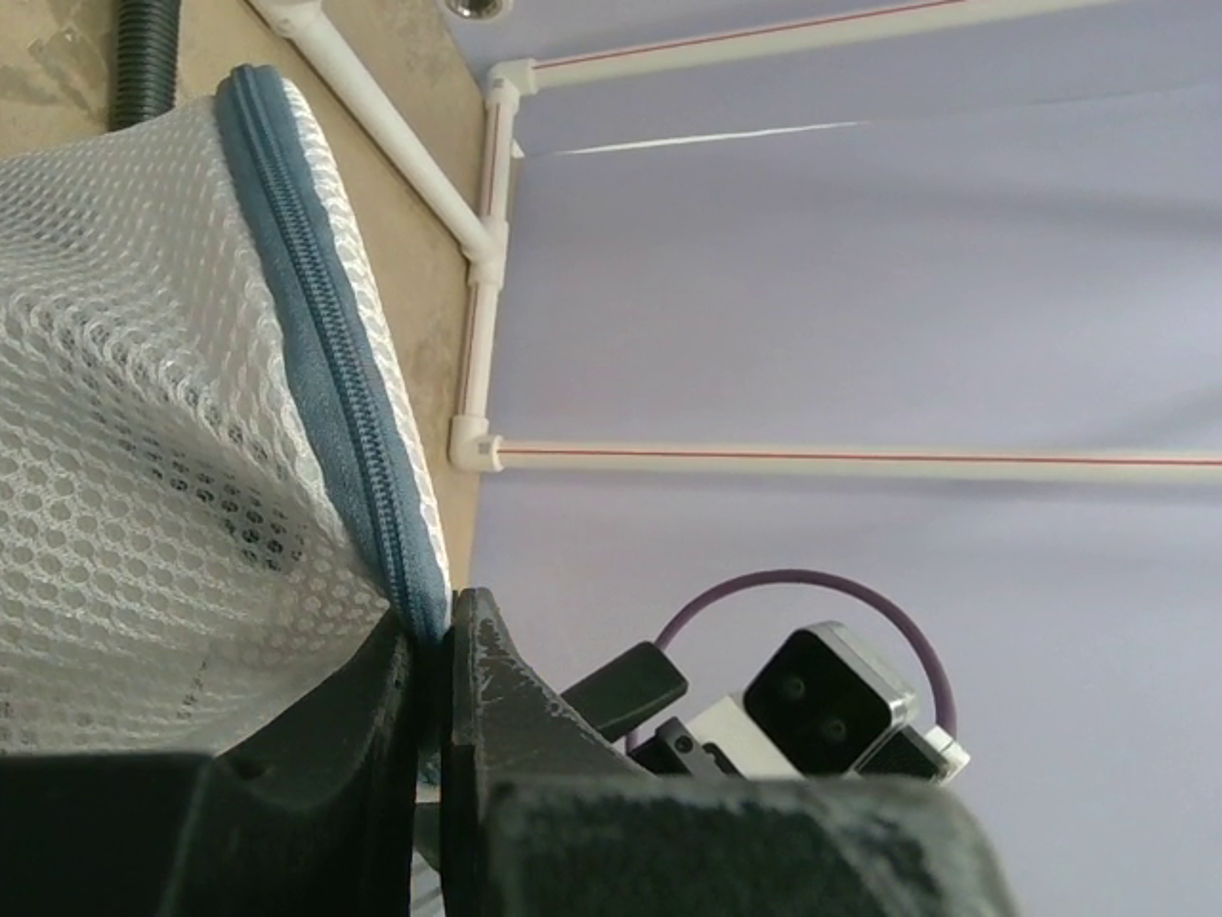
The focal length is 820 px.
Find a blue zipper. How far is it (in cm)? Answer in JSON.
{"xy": [335, 381], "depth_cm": 11.8}
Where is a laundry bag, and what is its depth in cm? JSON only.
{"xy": [54, 524], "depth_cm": 13.3}
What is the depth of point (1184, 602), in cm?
64.6
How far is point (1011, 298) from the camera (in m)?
0.745
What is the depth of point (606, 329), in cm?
86.8
